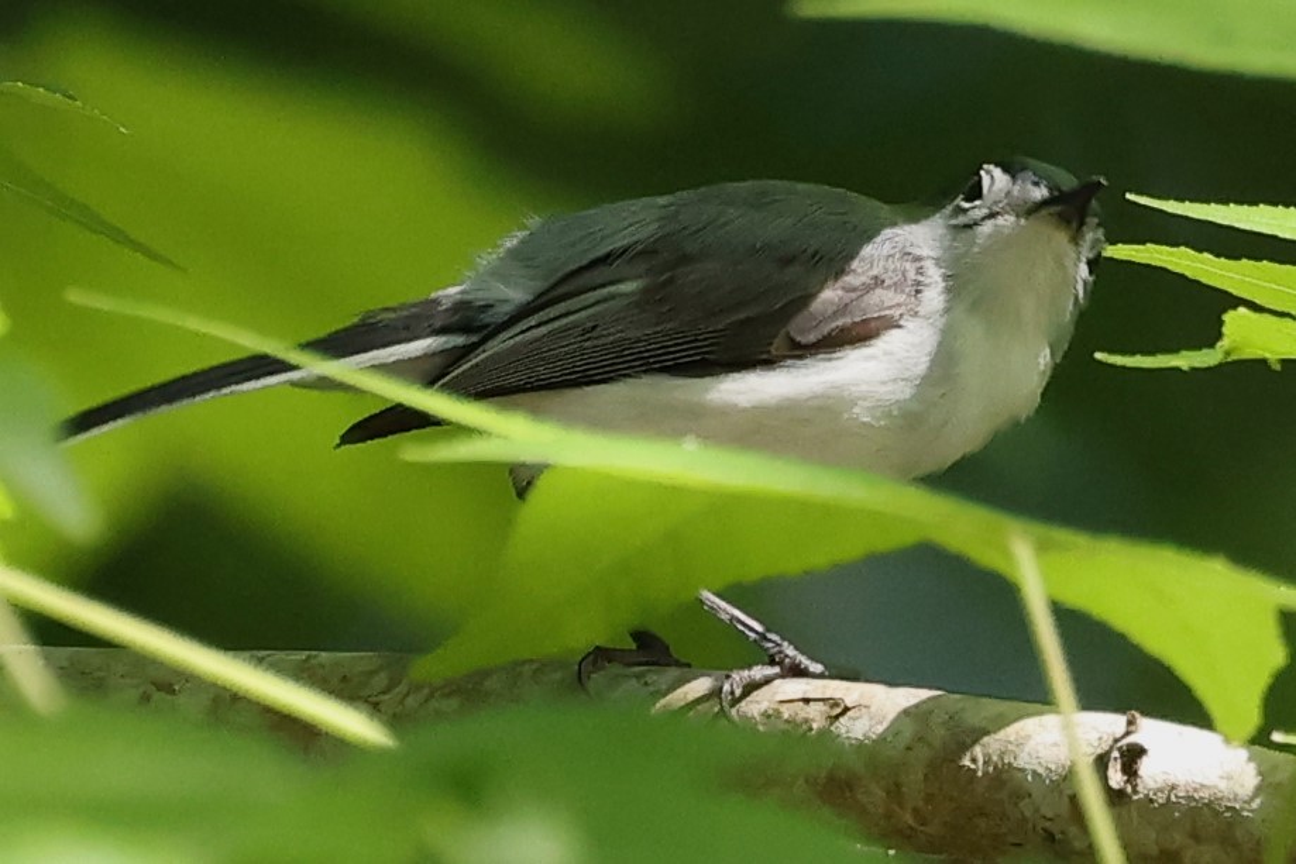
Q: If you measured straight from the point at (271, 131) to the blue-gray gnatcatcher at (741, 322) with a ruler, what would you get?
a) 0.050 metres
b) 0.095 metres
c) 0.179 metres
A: a)
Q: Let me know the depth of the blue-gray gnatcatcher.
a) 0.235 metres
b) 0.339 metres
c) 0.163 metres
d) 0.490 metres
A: a)
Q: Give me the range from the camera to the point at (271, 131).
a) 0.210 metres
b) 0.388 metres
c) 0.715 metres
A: a)
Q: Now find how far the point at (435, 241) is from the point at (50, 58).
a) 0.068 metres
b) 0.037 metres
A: b)
